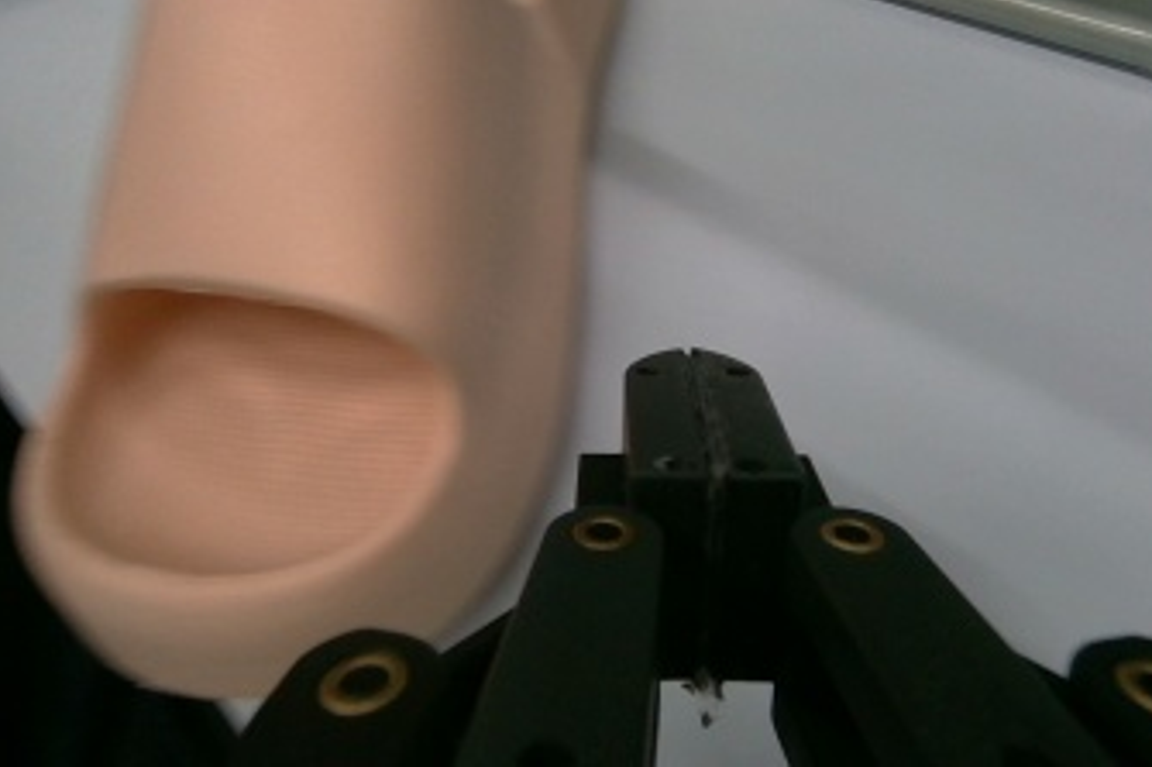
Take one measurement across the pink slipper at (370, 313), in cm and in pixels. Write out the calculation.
Actual size: about 9.3 cm
Edge pixels: (91, 275), (568, 340)
Apparent size = sqrt((568 - 91)^2 + (340 - 275)^2) = 481 px
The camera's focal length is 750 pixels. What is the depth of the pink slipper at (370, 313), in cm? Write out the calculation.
Depth = focal length * actual size / apparent size = 750 * 9.3 / 481 = 14.5 cm
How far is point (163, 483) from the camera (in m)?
0.14
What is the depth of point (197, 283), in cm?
12.4
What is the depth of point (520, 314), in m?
0.15
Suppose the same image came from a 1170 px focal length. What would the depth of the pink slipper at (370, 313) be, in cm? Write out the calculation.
Depth = focal length * actual size / apparent size = 1170 * 9.3 / 481 = 22.6 cm
